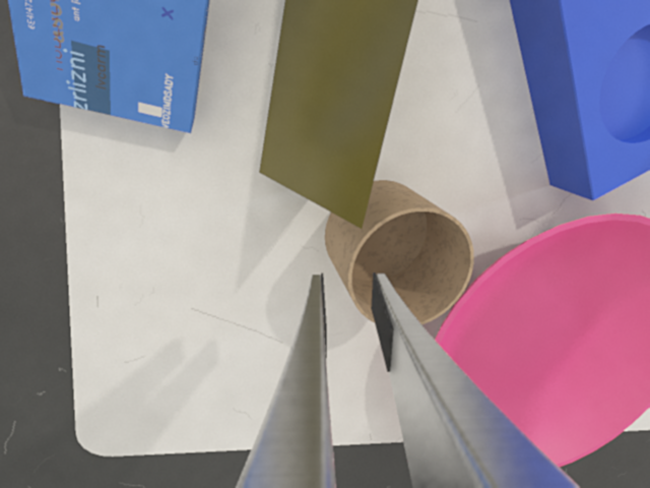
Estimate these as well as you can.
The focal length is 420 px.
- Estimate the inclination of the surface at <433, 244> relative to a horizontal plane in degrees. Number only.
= 90
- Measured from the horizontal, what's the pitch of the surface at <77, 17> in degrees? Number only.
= 23
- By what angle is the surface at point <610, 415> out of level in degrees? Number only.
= 49
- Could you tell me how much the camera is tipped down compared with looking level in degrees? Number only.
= 64
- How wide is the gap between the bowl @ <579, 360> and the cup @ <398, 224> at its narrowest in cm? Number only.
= 1.1
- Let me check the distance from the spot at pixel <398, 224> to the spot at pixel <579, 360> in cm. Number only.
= 14.8
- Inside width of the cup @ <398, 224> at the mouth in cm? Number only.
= 4.6
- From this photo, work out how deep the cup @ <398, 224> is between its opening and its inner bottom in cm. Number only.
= 3.7
